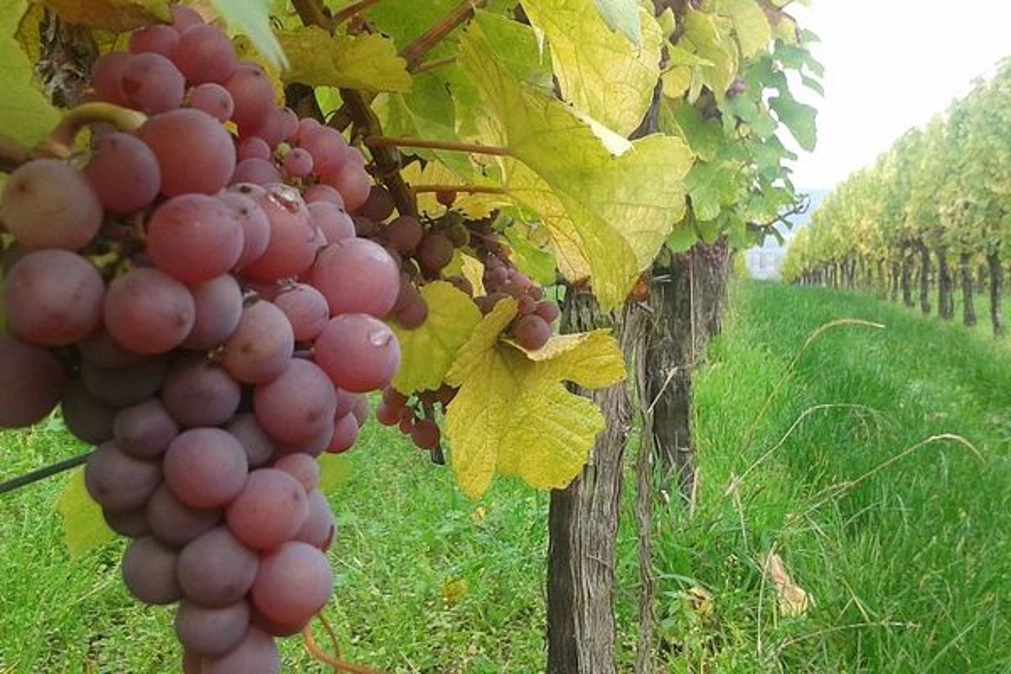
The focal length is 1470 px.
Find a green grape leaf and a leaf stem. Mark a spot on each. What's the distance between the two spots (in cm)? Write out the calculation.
Green grape leaf: pixel (582, 177), depth ≈ 56.7 cm
Leaf stem: pixel (437, 145), depth ≈ 58.5 cm
Difference in the image plane ≈ 5.9 cm
Depth difference = 58.5 - 56.7 = 1.8 cm
Total distance = √(difference in the image plane² + depth difference²) = √(5.9² + 1.8²) = 6.2 cm
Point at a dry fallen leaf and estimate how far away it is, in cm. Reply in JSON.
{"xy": [787, 588], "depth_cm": 176.6}
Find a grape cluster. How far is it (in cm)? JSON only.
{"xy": [496, 290], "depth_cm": 67.5}
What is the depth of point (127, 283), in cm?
38.4
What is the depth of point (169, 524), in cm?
40.2
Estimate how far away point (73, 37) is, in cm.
48.4
